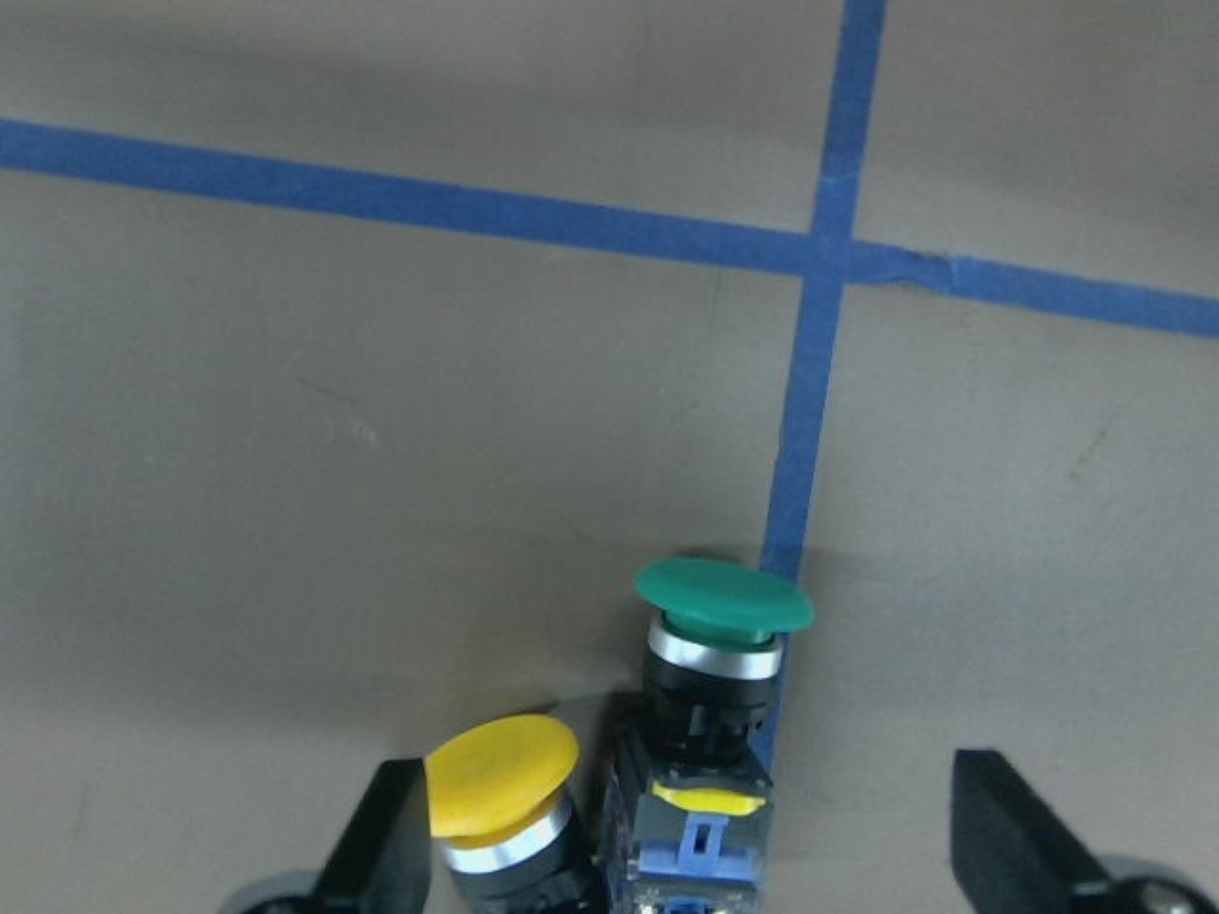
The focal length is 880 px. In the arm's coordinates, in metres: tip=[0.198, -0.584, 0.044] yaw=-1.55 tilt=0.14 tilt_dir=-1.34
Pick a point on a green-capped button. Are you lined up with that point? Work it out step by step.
Green-capped button: pixel (720, 604)
Where the gripper would land: (661, 731)
Gap right in the picture ≈ 0.012 m
Gap up in the picture ≈ 0.026 m
Picture right, in the arm's axes = (cos(yaw), sin(yaw)) = (cos(-1.55), sin(-1.55)) = (0.021, -1.000)
Picture up, in the arm's axes = (-sin(yaw), cos(yaw)) = (1.000, 0.021)
Move = gap right × picture right + gap up × picture up = 0.012 × (0.021, -1.000) + 0.026 × (1.000, 0.021) = (0.026, -0.011) m
New position = tip + move = (0.198, -0.584) + (0.026, -0.011) = (0.224, -0.595) m
Length of the move = √(0.026² + (-0.011)²) = 0.028 m
Lined up (within 0.02 m)? 0.028 ≥ 0.02, so no
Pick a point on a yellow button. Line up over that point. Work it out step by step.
Yellow button: pixel (501, 770)
Where the gripper would land: (661, 731)
Gap right in the picture ≈ -0.033 m
Gap up in the picture ≈ -0.008 m
Picture right, in the arm's axes = (cos(yaw), sin(yaw)) = (cos(-1.55), sin(-1.55)) = (0.021, -1.000)
Picture up, in the arm's axes = (-sin(yaw), cos(yaw)) = (1.000, 0.021)
Move = gap right × picture right + gap up × picture up = -0.033 × (0.021, -1.000) + (-0.008) × (1.000, 0.021) = (-0.009, 0.033) m
New position = tip + move = (0.198, -0.584) + (-0.009, 0.033) = (0.189, -0.551) m
Length of the move = √((-0.009)² + 0.033²) = 0.034 m
Lined up already (within 0.02 m)? 0.034 ≥ 0.02, so no
